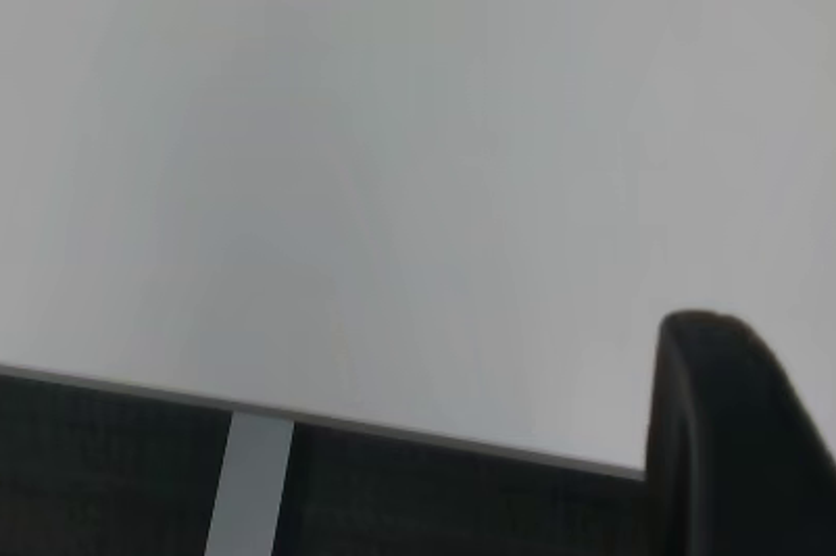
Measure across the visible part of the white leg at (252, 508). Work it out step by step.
Real span ~ 5.5 cm
Endpoints: (216, 502), (277, 513)
Span in pixels = sqrt((277 - 216)**2 + (513 - 502)**2) = 62 px
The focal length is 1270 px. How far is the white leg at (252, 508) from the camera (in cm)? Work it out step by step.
Distance from the camera = focal length * real span / span in pixels = 1270 * 5.5 / 62 = 112.7 cm
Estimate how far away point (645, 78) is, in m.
0.532
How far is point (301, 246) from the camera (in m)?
0.503
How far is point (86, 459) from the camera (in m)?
1.171
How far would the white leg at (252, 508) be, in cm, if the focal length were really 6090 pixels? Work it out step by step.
Distance from the camera = focal length * real span / span in pixels = 6090 * 5.5 / 62 = 540.2 cm
